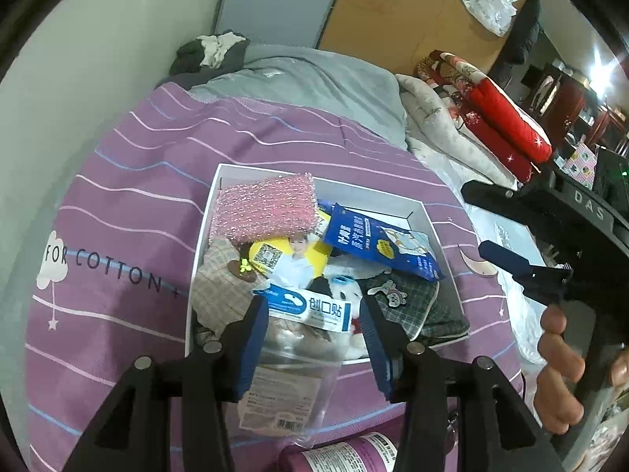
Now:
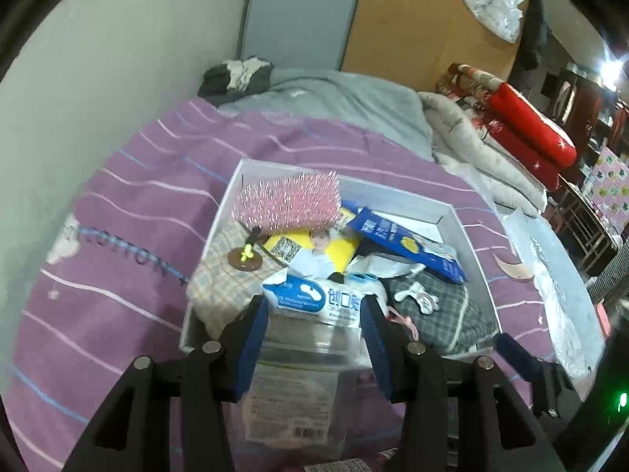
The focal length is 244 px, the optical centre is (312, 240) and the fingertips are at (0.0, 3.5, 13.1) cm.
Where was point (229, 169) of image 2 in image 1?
[208, 172]
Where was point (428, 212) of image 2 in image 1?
[399, 208]
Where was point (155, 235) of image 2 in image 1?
[145, 251]
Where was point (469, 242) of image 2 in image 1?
[438, 239]
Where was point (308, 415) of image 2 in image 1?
[291, 409]
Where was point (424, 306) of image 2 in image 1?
[393, 300]
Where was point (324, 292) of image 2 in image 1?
[306, 300]
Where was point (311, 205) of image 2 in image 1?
[291, 213]
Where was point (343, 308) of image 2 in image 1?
[324, 313]
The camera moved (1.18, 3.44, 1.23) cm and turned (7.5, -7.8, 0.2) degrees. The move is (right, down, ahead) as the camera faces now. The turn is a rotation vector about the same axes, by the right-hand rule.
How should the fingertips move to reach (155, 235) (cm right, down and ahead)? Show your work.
Same point in image 1: (145, 251)
Lens distortion: large, but it mostly cancels out here
Without the rotation = (145, 251) rotated by (-7.5, 7.8, -0.2) degrees = (188, 282)
Parallax in y = 282 - 235 = 47 px
Pixels from centre = 282 - 240 = 42 px
Depth = (focal length * move down - pixels from centre * move ahead) / parallax = (244 * 3.44 - 42 * 1.23) / 47 = (839.36 - 51.66) / 47 = 787.7 / 47 = 16.8 cm
Right of the camera ≈ -12.7 cm
Down from the camera ≈ -0.4 cm
Offset = (right, down, depth) - fingertips = (-12.7, -0.4, 16.8) - (0.0, 3.5, 13.1) = (-12.7, -3.9, 3.7) cm
Between the fingers? no
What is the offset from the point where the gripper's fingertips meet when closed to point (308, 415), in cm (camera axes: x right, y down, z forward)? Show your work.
Same point in image 1: (291, 409)
Lens distortion: too large to triangulate
Depth ≈ 10.9 cm
Right of the camera ≈ -0.2 cm
Down from the camera ≈ 9.7 cm
Offset = (right, down, depth) - fingertips = (-0.2, 9.7, 10.9) - (0.0, 3.5, 13.1) = (-0.2, 6.2, -2.2) cm
Between the fingers? no
